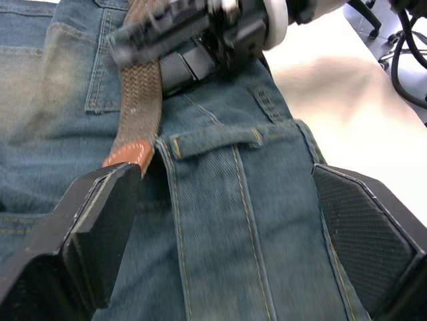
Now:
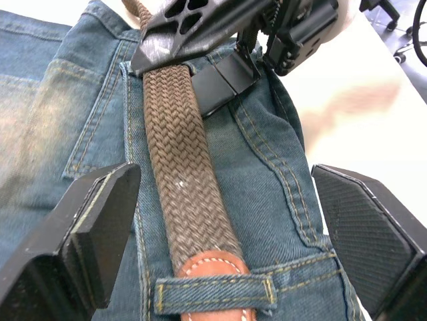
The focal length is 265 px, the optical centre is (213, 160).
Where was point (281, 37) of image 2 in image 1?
moved
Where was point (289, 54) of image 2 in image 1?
moved
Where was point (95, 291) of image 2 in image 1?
on the gripper
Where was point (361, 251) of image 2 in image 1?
on the gripper
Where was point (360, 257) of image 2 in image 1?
on the gripper
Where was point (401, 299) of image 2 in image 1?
on the gripper
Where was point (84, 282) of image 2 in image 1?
on the gripper
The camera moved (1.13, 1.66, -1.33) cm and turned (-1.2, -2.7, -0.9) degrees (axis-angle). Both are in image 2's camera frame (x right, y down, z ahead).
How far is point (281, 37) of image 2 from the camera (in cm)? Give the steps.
In image 1: it moved, so can't triangulate
Depth by eye ≈ 15.3 cm
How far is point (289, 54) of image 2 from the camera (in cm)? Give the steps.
In image 1: it moved, so can't triangulate
Depth by eye ≈ 15.8 cm
